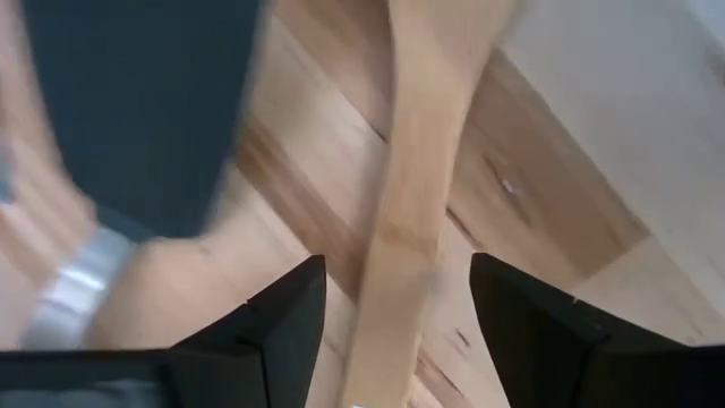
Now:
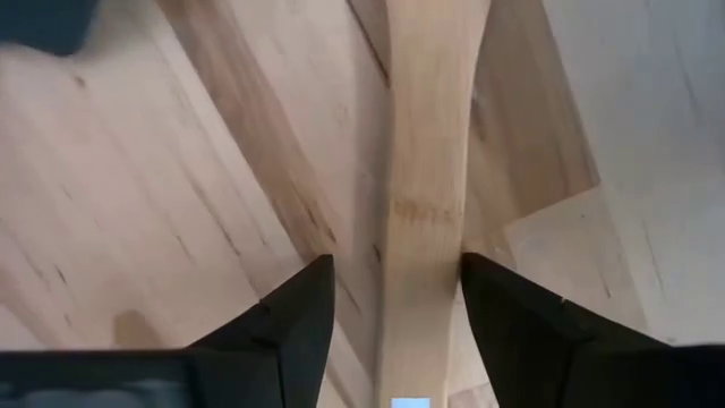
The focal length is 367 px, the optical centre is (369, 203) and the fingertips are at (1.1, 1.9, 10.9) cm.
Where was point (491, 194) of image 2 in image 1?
[549, 265]
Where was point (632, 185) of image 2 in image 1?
[688, 229]
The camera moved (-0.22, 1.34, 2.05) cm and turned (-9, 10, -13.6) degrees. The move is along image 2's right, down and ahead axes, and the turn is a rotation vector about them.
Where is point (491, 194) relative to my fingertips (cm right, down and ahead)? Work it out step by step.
Match in image 1: (549, 265)
Lens distortion: small
Without the rotation = (549, 265) rotated by (9, -10, 13.6) degrees = (462, 235)
Parallax in y = 235 - 194 = 41 px
Pixels from centre = 235 - 203 = 32 px
Depth = (focal length * move down - pixels from centre * move ahead) / parallax = (367 * 1.34 - 32 * 2.05) / 41 = (491.78 - 65.6) / 41 = 426.18 / 41 = 10.4 cm
Right of the camera = (x - centre x) * depth / focal length = (491 - 369) * 10.4 / 367 = 3.5 cm
Down from the camera = (y - centre y) * depth / focal length = (194 - 203) * 10.4 / 367 = -0.3 cm
From the fingertips = (right, down, depth) - fingertips = (3.5, -0.3, 10.4) - (1.1, 1.9, 10.9) = (2.4, -2.2, -0.5) cm
Between the fingers? no
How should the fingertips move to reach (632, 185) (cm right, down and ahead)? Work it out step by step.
Match in image 1: (688, 229)
Lens distortion: small
Without the rotation = (688, 229) rotated by (9, -10, 13.6) degrees = (581, 230)
Parallax in x = 581 - 632 = -51 px
Pixels from centre = 581 - 369 = 212 px
Depth = (focal length * move right - pixels from centre * move ahead) / parallax = (367 * (-0.22) - 212 * 2.05) / (-51) = (-80.74 - 434.6) / (-51) = -515.34 / (-51) = 10.1 cm
Right of the camera = (x - centre x) * depth / focal length = (632 - 369) * 10.1 / 367 = 7.2 cm
Down from the camera = (y - centre y) * depth / focal length = (185 - 203) * 10.1 / 367 = -0.5 cm
From the fingertips = (right, down, depth) - fingertips = (7.2, -0.5, 10.1) - (1.1, 1.9, 10.9) = (6.1, -2.4, -0.8) cm
Between the fingers? no
